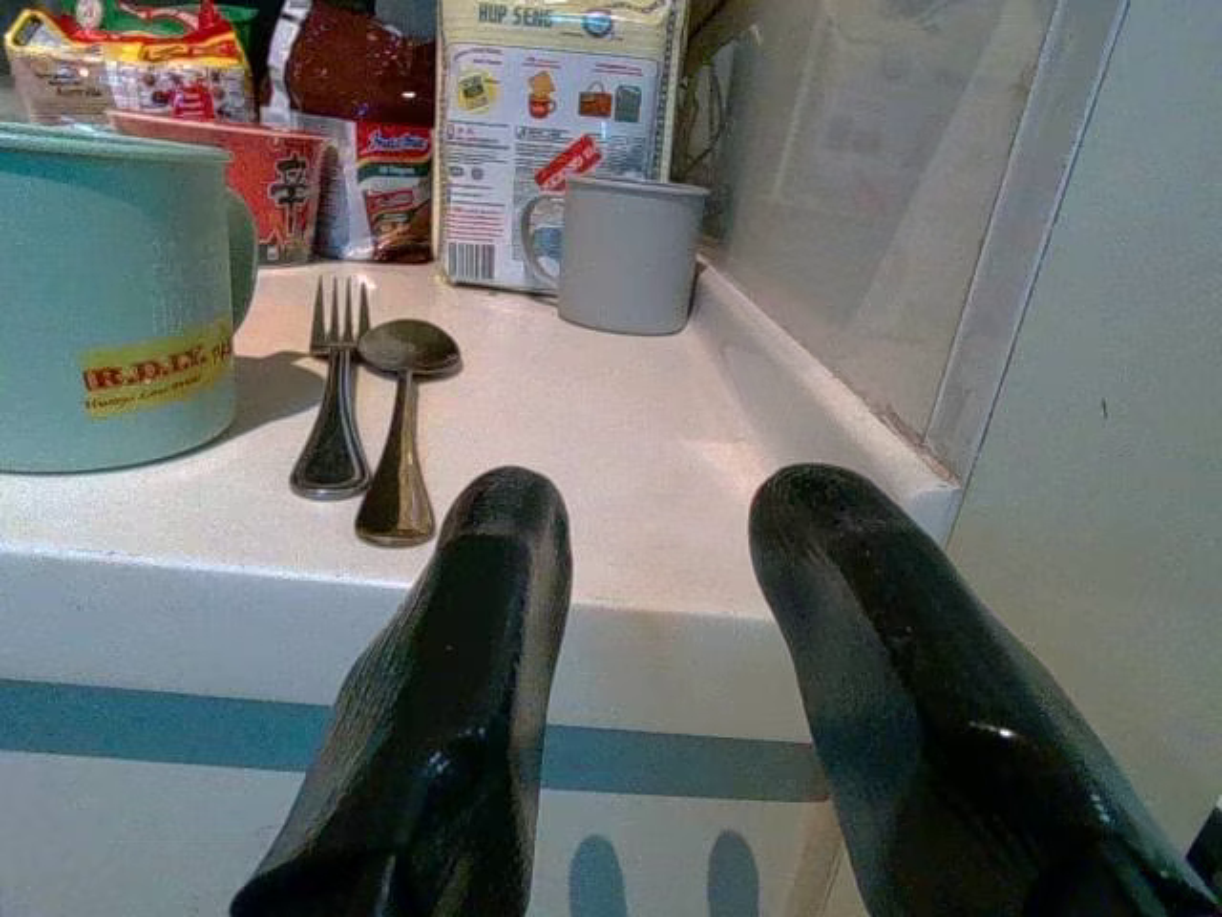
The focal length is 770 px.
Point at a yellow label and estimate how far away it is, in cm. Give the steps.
Pixel: (134, 377)
Endpoints: (84, 387), (231, 353)
Size in the image = √((231 - 84)² + (387 - 353)²) = 151 px
Actual size ≈ 4.1 cm
Distance = focal length · actual size / size in the image = 770 · 4.1 / 151 = 20.9 cm
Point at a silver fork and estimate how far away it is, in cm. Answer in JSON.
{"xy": [333, 469], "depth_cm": 21.5}
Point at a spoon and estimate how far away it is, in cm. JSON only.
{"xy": [409, 348], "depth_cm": 32.1}
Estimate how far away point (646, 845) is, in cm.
22.0
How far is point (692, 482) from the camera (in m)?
0.24
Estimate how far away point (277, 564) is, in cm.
17.1
